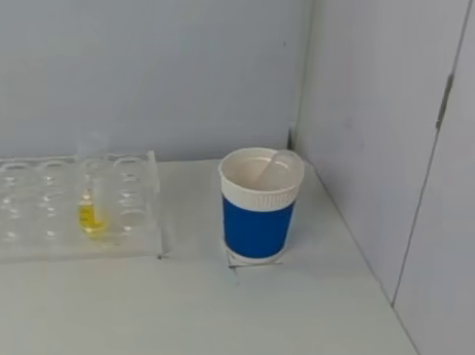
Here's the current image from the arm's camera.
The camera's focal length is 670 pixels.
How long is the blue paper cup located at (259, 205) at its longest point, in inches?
4.3 in
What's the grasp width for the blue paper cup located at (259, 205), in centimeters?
6.2 cm
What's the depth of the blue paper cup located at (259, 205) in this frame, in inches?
23.4 in
